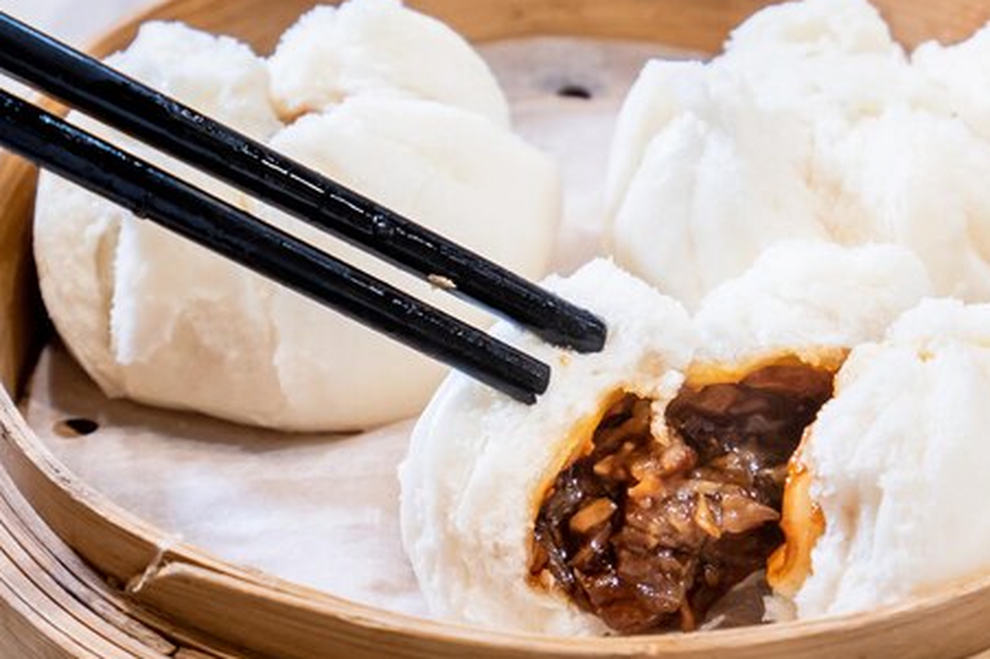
From the viewpoint of this photo, the barbecue pork filling is 0.320 m away.
In this image, the depth of the steamed white bun near x=638, y=357 is roughly 0.324 m.
The estimate for the length of the barbecue pork filling is 0.038 m.
